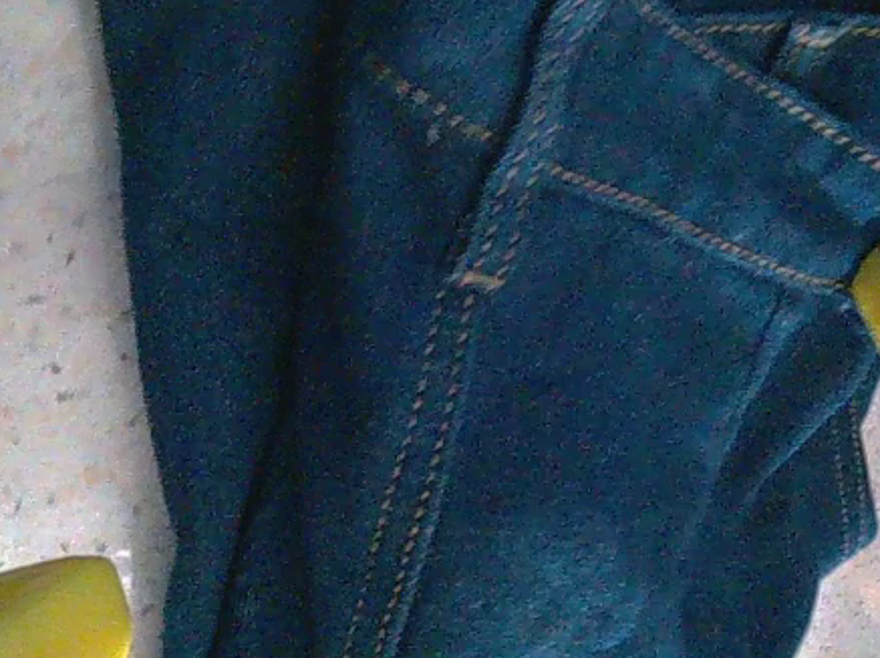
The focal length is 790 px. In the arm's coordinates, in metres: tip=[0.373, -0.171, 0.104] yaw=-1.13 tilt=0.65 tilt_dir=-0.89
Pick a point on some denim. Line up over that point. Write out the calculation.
Denim: at (526, 141)
Going straight down, the gripper lands at: (292, 408)
Error right in the image ≈ 0.039 m
Error up in the image ≈ 0.047 m
Image right, in the arm's axes = (cos(yaw), sin(yaw)) = (cos(-1.13), sin(-1.13)) = (0.427, -0.904)
Image up, in the arm's axes = (-sin(yaw), cos(yaw)) = (0.904, 0.427)
Move = error right × image right + error up × image up = 0.039 × (0.427, -0.904) + 0.047 × (0.904, 0.427) = (0.059, -0.015) m
Goal = tip + move = (0.373, -0.171) + (0.059, -0.015) = (0.432, -0.186) m
Length of the move = √(0.059² + (-0.015)²) = 0.061 m
Already lined up (within 0.02 m)? 0.061 ≥ 0.02, so no
